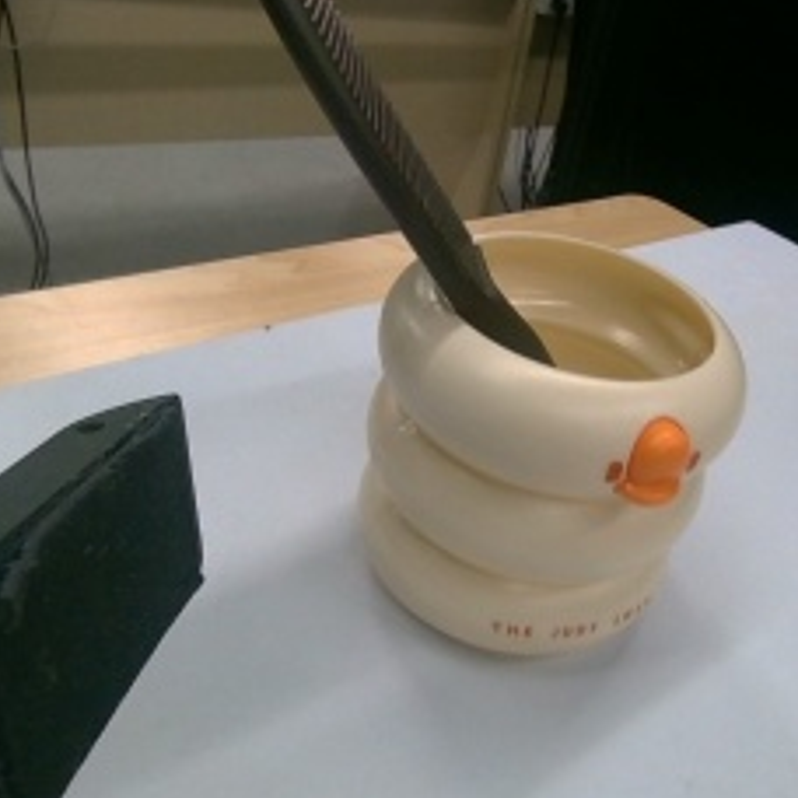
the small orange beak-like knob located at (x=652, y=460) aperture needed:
2.1 centimeters
